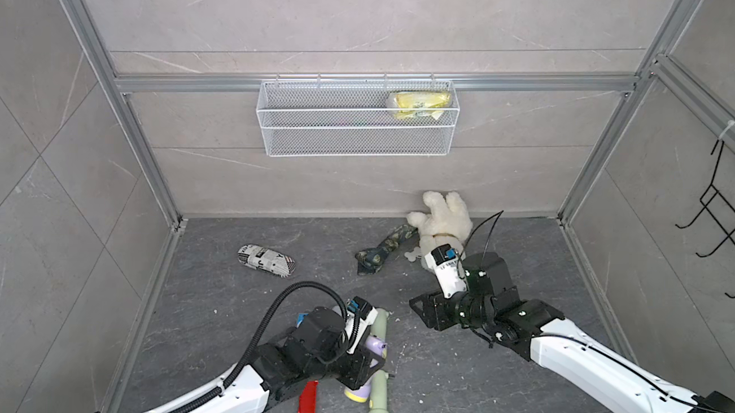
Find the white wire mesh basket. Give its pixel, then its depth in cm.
(386, 119), 91.3 cm
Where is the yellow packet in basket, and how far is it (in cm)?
(412, 104), 86.3 cm
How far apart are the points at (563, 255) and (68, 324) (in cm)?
121.3
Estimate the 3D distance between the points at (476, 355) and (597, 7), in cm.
77.0
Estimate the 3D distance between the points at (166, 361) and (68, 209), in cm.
39.0
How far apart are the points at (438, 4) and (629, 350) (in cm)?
92.0
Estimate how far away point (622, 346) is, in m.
1.019
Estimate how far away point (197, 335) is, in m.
0.983
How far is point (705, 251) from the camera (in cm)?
78.9
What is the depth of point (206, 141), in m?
1.073
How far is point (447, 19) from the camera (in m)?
0.845
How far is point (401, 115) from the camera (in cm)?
90.0
